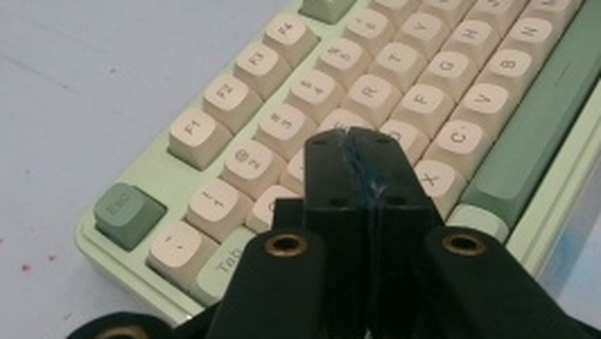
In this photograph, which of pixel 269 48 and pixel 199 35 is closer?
pixel 269 48

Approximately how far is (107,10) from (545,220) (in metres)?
0.286

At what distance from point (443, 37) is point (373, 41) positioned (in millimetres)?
28

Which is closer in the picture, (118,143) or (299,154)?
(299,154)

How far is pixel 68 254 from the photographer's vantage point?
0.210 meters

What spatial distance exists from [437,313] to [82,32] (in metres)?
0.305

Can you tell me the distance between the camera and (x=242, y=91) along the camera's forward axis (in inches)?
7.39

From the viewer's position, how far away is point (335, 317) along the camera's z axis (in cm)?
8.5

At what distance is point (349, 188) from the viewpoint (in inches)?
3.48

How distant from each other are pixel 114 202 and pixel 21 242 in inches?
3.26

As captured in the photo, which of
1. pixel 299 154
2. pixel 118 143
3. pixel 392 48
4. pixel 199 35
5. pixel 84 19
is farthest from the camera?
pixel 84 19

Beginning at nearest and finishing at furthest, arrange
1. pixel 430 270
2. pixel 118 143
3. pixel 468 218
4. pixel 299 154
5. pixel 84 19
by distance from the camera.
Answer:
pixel 430 270
pixel 468 218
pixel 299 154
pixel 118 143
pixel 84 19

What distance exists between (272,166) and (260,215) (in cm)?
1.9

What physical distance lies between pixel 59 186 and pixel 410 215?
0.667ft

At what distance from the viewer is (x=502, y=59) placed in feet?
0.581

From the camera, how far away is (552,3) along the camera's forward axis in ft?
0.618

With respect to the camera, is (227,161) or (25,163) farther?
(25,163)

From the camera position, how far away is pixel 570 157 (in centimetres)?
15.6

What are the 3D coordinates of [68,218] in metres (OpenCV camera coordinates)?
(-0.103, 0.022, 0.222)

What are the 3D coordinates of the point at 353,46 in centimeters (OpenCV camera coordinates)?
(2.1, -4.7, 19.2)

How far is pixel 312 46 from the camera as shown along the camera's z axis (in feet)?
0.672

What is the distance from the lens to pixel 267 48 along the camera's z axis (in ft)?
0.648

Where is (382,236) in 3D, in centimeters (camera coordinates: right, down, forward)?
(1.4, 1.1, 8.1)
